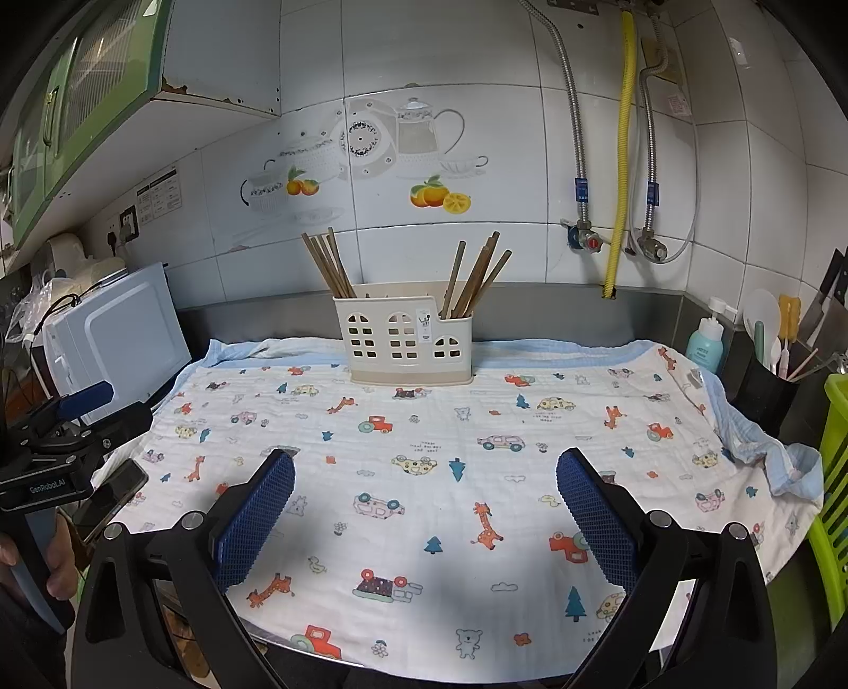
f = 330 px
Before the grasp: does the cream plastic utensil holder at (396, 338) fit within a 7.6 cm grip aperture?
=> no
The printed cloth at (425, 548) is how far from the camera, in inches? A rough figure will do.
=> 10
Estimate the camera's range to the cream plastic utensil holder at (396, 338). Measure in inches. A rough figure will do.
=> 18
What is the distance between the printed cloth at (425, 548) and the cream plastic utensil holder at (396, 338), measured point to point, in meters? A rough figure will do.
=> 0.28
